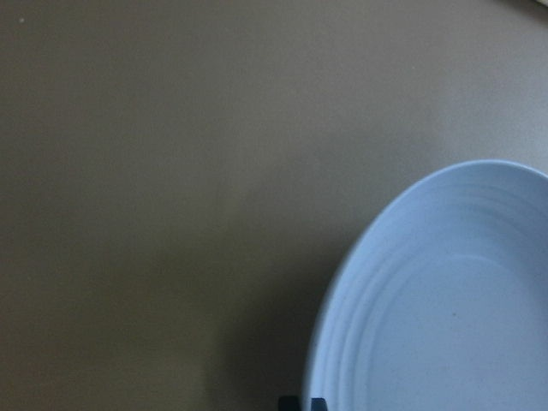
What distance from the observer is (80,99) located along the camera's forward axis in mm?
188

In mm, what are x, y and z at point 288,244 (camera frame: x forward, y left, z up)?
(212, -8, -19)

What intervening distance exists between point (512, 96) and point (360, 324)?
0.207 metres

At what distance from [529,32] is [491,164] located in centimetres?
17.1

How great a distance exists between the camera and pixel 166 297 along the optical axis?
0.188 m

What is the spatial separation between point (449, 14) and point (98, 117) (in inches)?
9.40

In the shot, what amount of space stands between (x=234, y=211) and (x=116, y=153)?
0.063 metres

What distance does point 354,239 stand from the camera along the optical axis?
225 mm

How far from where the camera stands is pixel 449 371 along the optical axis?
0.691 ft

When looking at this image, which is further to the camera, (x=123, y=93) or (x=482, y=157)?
(x=482, y=157)

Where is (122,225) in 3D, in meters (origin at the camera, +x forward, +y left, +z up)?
(0.186, 0.071, -0.008)

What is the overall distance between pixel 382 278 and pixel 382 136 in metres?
0.091

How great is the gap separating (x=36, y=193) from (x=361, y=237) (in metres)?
0.147

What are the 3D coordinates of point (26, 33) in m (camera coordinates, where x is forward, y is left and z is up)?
(0.184, 0.116, 0.081)

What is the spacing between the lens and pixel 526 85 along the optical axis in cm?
28.8

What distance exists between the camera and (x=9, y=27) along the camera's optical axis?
0.182 meters

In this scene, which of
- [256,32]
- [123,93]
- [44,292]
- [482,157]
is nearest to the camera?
[44,292]

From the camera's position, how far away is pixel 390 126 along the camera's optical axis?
24.4 centimetres

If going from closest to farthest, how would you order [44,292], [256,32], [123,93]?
[44,292] < [123,93] < [256,32]

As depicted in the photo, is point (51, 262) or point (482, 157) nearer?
point (51, 262)

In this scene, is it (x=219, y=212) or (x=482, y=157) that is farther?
(x=482, y=157)

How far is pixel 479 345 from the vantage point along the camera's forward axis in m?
0.217

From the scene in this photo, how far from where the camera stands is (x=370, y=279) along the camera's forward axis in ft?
0.625
